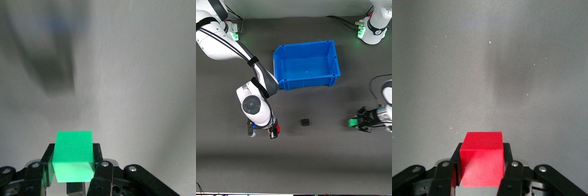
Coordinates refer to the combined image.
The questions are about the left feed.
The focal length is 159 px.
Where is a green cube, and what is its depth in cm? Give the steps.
Location: (72, 155)
Edges: (73, 131), (73, 182)
Apparent size = 182 - 131 = 51 px
Actual size ≈ 4.7 cm
Depth = focal length × actual size / apparent size = 159 × 4.7 / 51 = 14.7 cm
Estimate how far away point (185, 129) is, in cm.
26.9
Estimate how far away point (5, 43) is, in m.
0.15
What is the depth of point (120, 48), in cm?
16.6
